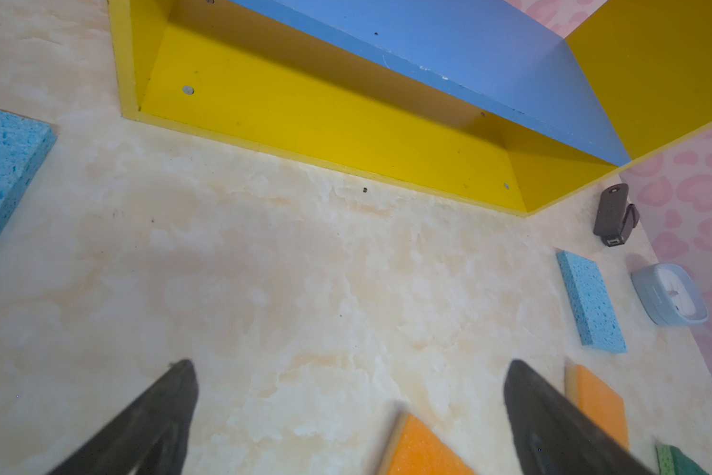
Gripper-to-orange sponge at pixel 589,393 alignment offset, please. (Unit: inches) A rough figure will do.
Right 11 inches, down 10 inches.
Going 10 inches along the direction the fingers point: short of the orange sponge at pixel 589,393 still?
No.
